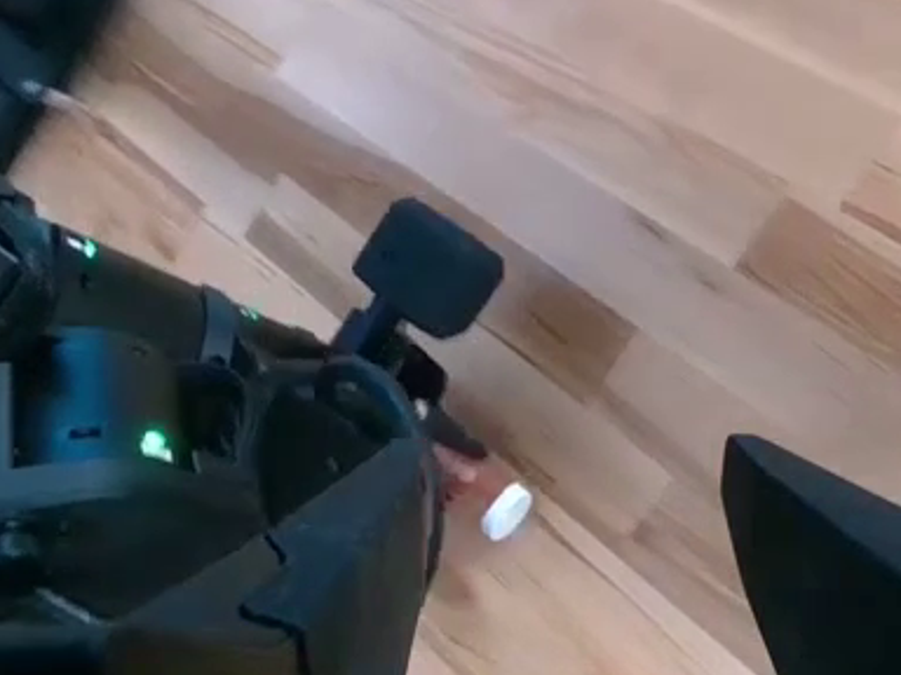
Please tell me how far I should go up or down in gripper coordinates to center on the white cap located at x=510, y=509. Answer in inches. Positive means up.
-5.6
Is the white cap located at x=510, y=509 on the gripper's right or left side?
left
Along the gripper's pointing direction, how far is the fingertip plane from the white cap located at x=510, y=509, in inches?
8.0
